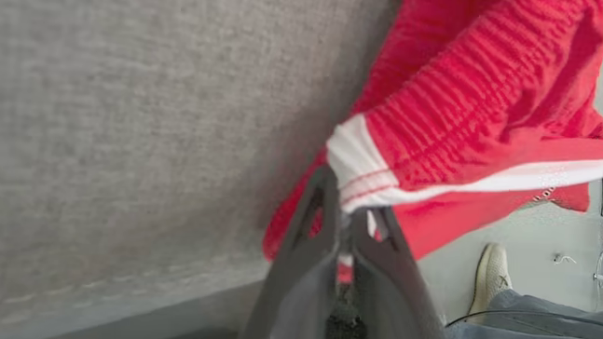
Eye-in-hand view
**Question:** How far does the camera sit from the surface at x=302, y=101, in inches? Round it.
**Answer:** It's 4 inches away.

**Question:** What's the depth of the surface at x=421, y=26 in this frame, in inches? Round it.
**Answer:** I'd estimate 5 inches.

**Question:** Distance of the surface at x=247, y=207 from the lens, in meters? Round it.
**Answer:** Depth: 0.11 meters.

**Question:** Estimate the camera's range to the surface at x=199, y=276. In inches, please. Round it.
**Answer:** Maybe 4 inches.

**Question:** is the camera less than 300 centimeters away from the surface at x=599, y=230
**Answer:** yes

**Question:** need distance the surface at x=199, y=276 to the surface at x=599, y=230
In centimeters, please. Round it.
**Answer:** Approximately 255 centimeters.

